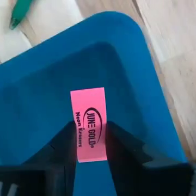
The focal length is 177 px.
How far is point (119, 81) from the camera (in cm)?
15.6
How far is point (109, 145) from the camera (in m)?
0.090
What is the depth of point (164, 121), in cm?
15.9
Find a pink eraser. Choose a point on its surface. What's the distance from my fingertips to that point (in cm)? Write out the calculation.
Where the fingertips would meet: pixel (93, 128), depth ≈ 10.9 cm
Pink eraser: pixel (90, 125), depth ≈ 9.9 cm
Forward = object depth − fingertip depth = 9.9 − 10.9 = -1.0 cm
Right of the fingertips ≈ -0.3 cm
Down from the fingertips ≈ -0.3 cm
Distance = √(forward² + right² + down²) = √((-1.0)² + (-0.3)² + (-0.3)²) = 1.1 cm
